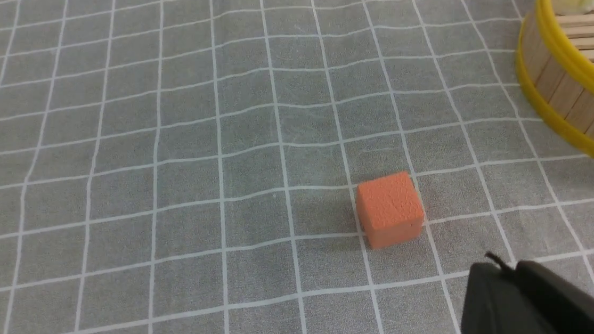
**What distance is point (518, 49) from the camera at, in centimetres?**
Roughly 41.0 centimetres.

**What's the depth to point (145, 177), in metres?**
The camera is 0.373 metres from point (145, 177).

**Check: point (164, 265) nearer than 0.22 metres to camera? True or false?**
false

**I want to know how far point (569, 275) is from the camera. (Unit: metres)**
That's 0.310 metres.

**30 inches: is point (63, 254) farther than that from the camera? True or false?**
false

